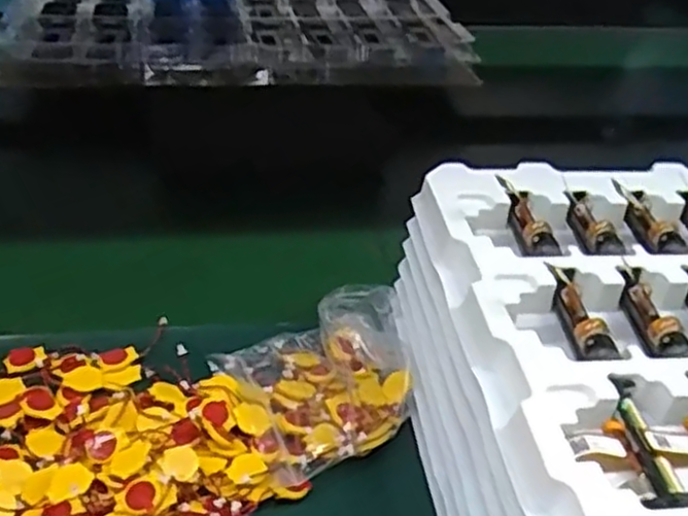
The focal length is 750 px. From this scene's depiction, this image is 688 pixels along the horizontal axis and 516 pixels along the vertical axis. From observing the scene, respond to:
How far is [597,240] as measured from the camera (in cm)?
41.4

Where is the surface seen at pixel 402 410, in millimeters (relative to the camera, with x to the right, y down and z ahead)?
(35, 93, 460)

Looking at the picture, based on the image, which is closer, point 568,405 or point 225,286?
point 568,405

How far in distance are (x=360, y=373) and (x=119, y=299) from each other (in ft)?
1.05

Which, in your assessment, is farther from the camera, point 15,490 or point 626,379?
point 15,490

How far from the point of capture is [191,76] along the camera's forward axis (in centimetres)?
74.9

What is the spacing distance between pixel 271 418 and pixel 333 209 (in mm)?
314

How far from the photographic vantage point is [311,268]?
73.6 centimetres

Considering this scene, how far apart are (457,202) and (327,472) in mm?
172

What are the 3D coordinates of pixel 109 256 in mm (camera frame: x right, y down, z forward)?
(-207, -1, 658)

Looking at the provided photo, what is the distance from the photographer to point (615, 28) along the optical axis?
3.817ft

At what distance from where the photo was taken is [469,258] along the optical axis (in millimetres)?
401

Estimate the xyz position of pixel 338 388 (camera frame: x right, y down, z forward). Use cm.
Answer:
(-0.4, 8.1, 46.4)

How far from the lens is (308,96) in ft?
2.57

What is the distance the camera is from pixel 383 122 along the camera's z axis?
0.79 m

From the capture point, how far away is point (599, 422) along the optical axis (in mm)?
329

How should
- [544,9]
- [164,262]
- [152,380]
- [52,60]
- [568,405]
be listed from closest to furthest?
[568,405] < [152,380] < [164,262] < [52,60] < [544,9]

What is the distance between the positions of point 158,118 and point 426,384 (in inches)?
16.47

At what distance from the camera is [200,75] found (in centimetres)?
74.6

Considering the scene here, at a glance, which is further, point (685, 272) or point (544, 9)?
point (544, 9)

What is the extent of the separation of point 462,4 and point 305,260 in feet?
1.97

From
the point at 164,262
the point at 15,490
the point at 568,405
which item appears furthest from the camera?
the point at 164,262

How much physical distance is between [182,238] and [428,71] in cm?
33.9
